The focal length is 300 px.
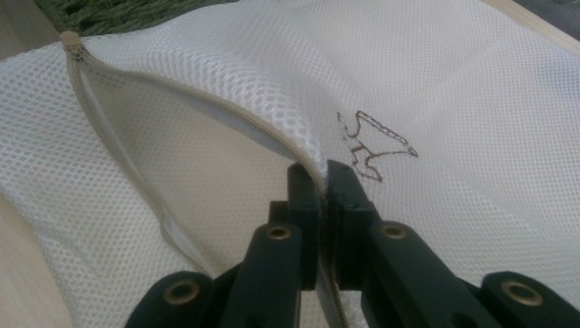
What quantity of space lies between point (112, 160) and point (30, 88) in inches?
2.46

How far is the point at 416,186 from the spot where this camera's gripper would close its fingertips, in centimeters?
14.1

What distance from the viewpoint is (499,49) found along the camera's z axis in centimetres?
30.1

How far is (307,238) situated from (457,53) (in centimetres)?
30.0

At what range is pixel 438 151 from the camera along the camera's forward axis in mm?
244

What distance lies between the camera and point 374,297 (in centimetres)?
6.9

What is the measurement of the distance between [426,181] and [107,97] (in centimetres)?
23.0

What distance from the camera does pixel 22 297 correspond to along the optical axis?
178 mm

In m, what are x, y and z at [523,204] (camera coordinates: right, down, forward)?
(0.180, 0.031, 0.227)

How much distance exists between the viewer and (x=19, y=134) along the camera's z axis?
0.176m

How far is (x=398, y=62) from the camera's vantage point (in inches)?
11.10

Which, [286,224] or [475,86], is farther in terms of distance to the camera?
[475,86]

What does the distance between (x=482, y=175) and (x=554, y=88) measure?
0.134 metres

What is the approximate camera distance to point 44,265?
0.187m

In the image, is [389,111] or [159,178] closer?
[159,178]

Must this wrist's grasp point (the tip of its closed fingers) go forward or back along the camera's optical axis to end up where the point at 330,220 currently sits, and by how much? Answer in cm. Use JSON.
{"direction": "back", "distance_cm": 2.4}

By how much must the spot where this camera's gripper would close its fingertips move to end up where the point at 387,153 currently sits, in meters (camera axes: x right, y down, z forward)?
(0.069, -0.014, 0.123)

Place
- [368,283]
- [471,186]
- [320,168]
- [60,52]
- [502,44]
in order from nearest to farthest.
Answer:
[368,283] → [320,168] → [60,52] → [471,186] → [502,44]

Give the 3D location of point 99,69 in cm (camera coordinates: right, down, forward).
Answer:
(-11.6, -5.8, 18.0)

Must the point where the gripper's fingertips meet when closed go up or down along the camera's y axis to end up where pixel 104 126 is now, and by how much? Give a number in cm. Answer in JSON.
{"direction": "up", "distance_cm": 3.1}

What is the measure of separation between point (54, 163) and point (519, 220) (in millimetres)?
319

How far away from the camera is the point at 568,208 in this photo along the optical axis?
22.8cm

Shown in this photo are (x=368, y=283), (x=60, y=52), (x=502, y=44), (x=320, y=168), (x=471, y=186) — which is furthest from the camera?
(x=502, y=44)

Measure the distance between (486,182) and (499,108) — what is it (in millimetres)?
82

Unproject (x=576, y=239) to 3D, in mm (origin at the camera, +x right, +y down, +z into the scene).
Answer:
(209, 56, 216)

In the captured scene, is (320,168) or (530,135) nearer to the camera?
(320,168)

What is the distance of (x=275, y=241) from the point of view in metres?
0.069
